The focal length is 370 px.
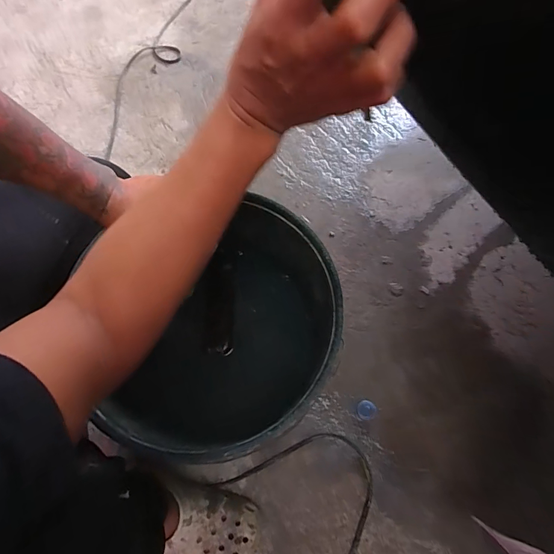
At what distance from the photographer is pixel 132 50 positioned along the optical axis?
998 mm

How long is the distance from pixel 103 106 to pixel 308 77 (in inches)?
34.52

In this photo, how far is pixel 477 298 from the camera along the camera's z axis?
2.489 feet

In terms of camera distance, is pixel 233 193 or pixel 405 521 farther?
pixel 405 521

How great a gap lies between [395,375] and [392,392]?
0.033m

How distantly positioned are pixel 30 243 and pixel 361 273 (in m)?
0.571

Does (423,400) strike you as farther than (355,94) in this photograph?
Yes

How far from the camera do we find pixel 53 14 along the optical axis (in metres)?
1.057

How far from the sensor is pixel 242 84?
25.6cm

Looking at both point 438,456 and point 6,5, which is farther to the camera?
point 6,5

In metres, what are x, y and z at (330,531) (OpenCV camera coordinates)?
(0.084, 0.398, 0.585)

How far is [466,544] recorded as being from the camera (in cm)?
56.6

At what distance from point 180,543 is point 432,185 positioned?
0.833 m

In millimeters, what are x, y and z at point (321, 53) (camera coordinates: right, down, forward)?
(25, -125, 209)

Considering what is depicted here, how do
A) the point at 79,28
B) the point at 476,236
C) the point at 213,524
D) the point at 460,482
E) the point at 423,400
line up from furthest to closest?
the point at 79,28, the point at 476,236, the point at 423,400, the point at 460,482, the point at 213,524

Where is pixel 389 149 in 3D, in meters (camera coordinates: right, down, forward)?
(0.272, -0.307, 0.901)

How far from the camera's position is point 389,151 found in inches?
35.46

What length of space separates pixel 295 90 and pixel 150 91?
86.3cm

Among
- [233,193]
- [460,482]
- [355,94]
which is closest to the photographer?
[355,94]

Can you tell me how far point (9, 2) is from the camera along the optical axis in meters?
1.042

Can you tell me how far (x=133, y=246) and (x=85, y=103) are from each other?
0.844 m

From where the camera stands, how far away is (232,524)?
54.9cm

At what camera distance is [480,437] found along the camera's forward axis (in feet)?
2.112
